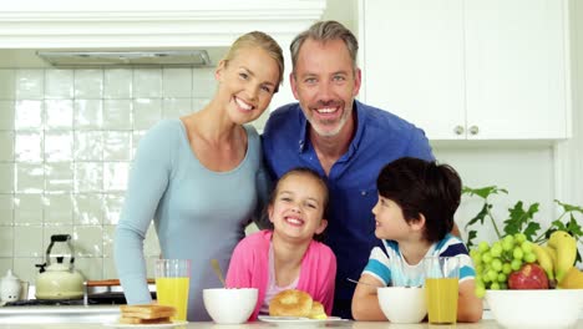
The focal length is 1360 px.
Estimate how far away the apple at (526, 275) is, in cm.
199.6
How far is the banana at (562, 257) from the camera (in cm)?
200.7
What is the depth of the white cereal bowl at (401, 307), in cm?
218.9
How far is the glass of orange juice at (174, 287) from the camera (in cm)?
221.0
